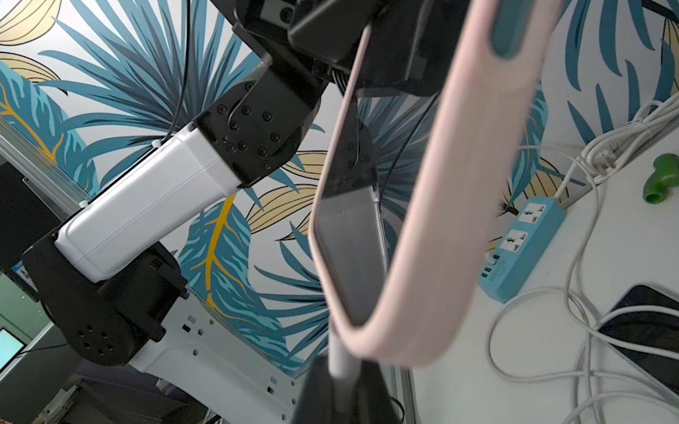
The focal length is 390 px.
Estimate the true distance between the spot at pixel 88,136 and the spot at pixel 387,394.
74.1 cm.
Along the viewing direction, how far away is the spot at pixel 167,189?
30.7 cm.
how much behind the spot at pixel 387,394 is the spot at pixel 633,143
47.3 cm.
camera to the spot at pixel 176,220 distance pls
32.1 cm.
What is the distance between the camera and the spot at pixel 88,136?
66.2 cm.
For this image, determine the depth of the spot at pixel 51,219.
80.0 cm.
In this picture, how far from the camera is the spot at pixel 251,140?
26.5 cm.
